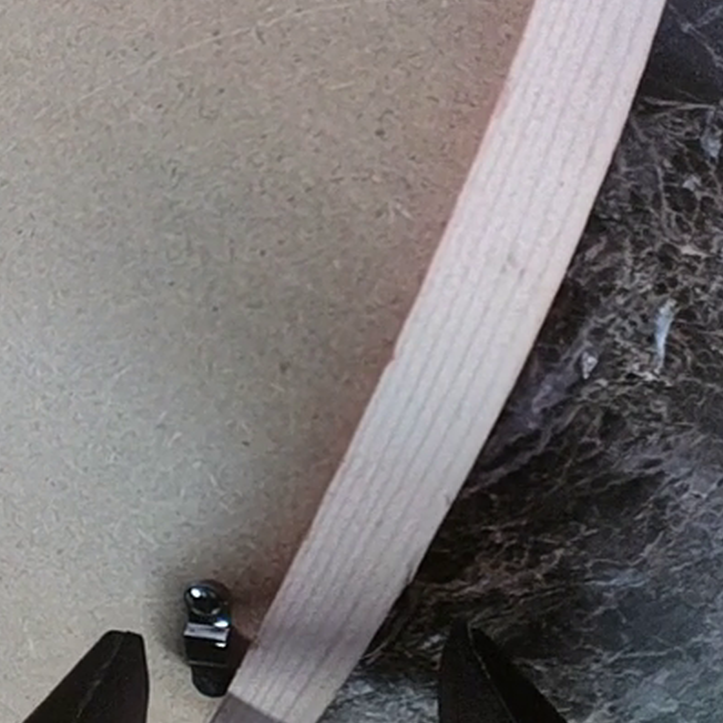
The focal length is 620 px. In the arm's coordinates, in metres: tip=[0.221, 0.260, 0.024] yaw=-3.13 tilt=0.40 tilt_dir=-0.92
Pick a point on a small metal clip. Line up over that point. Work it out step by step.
Small metal clip: at (212, 643)
Where the gripper would land: (293, 661)
Offset right in the picture ≈ -0.016 m
Offset up in the picture ≈ -0.003 m
Picture right, in the arm's axes = (cos(yaw), sin(yaw)) = (cos(-3.13), sin(-3.13)) = (-1.000, -0.012)
Picture up, in the arm's axes = (-sin(yaw), cos(yaw)) = (0.012, -1.000)
Move = offset right × picture right + offset up × picture up = -0.016 × (-1.000, -0.012) + (-0.003) × (0.012, -1.000) = (0.016, 0.003) m
Goal = tip + move = (0.221, 0.260) + (0.016, 0.003) = (0.237, 0.263) m
Distance to move = √(0.016² + 0.003²) = 0.016 m
Lined up before moving (within 0.02 m)? 0.016 < 0.02, so yes
